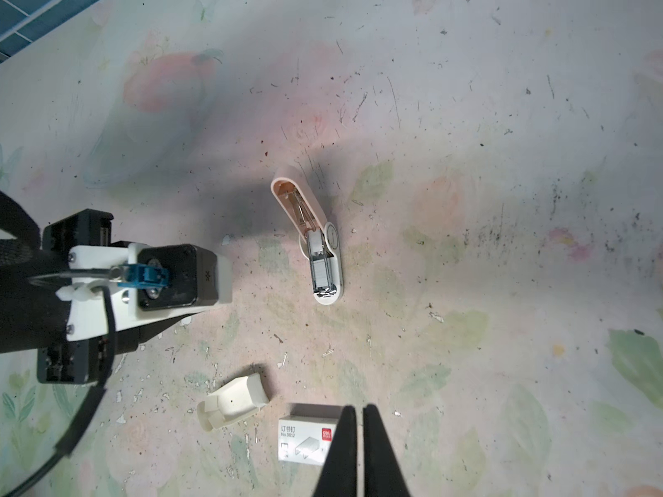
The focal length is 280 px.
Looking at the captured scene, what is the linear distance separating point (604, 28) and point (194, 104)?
0.402m

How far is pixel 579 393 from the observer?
0.167 metres

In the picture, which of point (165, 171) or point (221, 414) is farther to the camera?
point (165, 171)

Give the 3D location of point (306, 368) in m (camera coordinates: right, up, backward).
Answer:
(-0.021, -0.101, -0.251)

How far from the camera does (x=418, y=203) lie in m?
0.231

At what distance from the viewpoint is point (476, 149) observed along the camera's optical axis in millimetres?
217

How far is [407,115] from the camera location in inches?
9.69

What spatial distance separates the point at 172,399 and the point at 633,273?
1.374 ft

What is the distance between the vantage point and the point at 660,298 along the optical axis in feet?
0.515

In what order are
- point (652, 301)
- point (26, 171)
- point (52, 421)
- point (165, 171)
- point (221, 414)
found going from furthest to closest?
point (26, 171) > point (52, 421) > point (165, 171) > point (221, 414) > point (652, 301)

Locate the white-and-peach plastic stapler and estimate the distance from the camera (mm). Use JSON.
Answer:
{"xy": [311, 240], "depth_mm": 247}

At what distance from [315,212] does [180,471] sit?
0.943 feet

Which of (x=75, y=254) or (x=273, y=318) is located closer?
(x=75, y=254)

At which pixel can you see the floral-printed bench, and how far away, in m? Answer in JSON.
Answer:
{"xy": [510, 215], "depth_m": 0.200}

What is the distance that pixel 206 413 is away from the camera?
27.2 cm

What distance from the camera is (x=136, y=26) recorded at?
44.3 centimetres

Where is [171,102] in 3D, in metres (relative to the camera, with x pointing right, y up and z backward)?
(-0.201, 0.174, -0.385)

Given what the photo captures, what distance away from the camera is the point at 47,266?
0.159m

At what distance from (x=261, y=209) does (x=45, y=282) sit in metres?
0.170
